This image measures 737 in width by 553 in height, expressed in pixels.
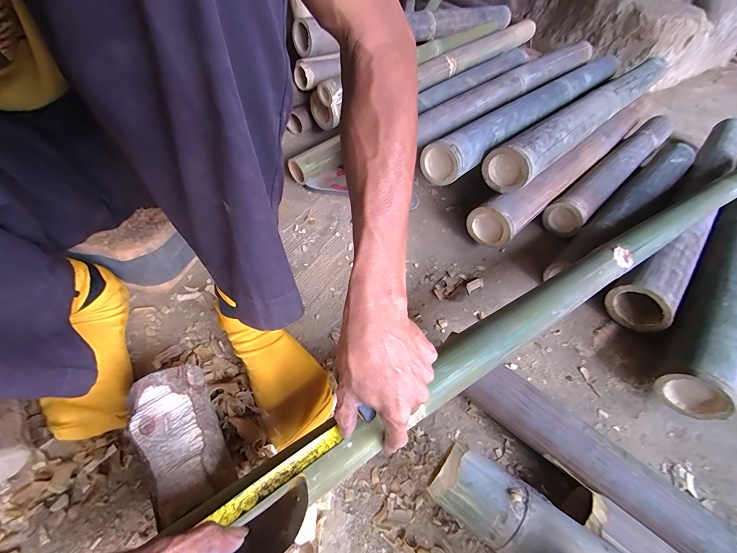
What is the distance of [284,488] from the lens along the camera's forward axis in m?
0.268

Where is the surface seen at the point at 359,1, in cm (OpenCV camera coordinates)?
(-0.6, -18.6, 21.9)

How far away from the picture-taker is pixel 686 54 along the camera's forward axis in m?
1.128

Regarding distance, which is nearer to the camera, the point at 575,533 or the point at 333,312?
the point at 575,533

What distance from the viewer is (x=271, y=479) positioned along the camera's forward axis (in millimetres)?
271

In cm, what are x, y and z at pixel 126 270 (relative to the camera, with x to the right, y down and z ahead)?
(-32.3, -0.8, 43.2)

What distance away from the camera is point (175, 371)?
351 mm

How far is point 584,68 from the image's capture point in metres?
0.842

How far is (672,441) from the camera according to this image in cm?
40.6

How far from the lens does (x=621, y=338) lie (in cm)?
49.2

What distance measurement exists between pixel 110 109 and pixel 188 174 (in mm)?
46

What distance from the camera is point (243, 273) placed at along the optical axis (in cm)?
22.3

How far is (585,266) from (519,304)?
0.112 meters

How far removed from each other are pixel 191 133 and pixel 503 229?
48.5cm

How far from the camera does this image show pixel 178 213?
0.789ft

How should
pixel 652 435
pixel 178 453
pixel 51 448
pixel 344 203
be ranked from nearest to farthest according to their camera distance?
1. pixel 178 453
2. pixel 51 448
3. pixel 652 435
4. pixel 344 203

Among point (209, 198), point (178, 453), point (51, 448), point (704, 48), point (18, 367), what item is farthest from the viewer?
point (704, 48)

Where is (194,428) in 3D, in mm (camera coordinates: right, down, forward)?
(-174, 152, 324)

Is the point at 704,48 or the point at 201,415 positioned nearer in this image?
the point at 201,415

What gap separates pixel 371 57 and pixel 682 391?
51.4 centimetres

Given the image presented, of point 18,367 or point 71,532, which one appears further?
point 71,532

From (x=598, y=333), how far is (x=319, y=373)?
42.0 cm

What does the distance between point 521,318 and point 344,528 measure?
0.297m
